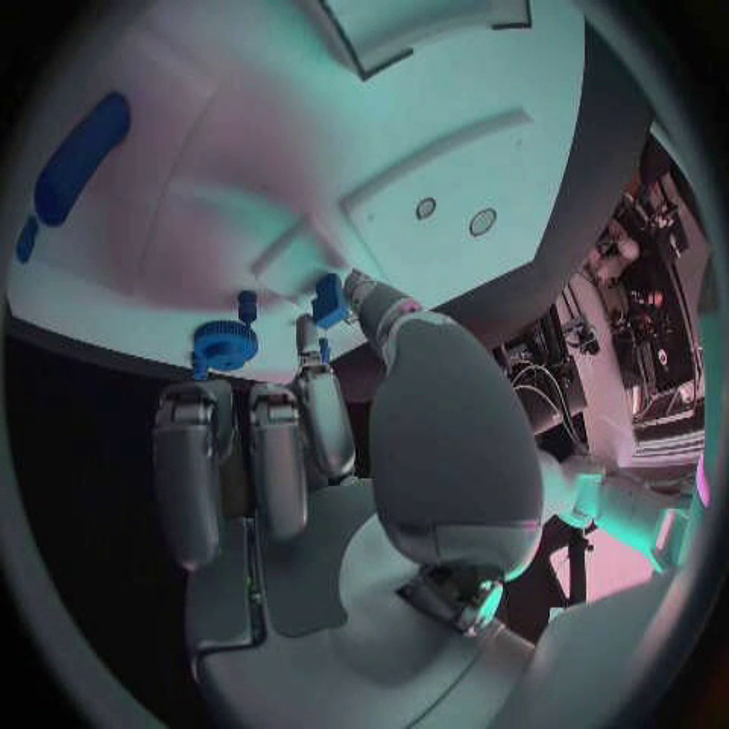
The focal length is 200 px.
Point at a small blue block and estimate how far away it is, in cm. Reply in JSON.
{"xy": [328, 298], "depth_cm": 12.8}
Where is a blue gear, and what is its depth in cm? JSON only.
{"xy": [225, 343], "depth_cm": 15.7}
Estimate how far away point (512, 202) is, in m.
0.104
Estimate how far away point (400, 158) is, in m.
0.081
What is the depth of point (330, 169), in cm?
8.0
